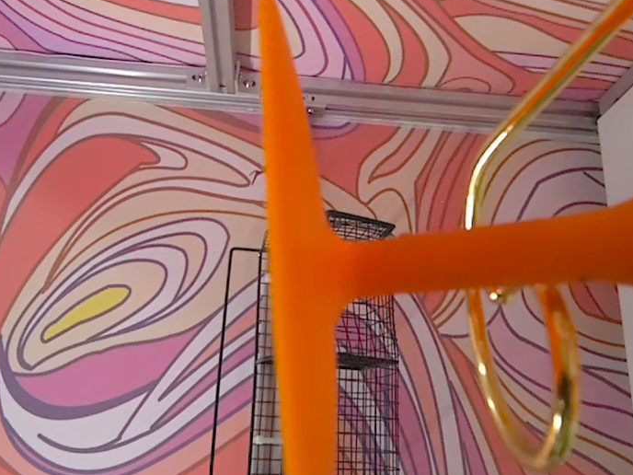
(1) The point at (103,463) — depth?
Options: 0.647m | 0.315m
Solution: 0.647m
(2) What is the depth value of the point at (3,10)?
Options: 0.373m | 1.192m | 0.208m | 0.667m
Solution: 0.667m
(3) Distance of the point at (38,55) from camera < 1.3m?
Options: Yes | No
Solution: Yes
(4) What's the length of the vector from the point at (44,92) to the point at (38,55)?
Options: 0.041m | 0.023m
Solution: 0.041m
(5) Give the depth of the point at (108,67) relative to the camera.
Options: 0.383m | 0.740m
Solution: 0.740m
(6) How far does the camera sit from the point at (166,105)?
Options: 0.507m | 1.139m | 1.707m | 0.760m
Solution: 0.760m
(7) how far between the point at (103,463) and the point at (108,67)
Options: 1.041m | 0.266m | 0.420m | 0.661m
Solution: 0.420m
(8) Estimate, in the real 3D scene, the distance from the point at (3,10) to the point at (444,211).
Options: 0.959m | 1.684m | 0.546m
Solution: 0.546m
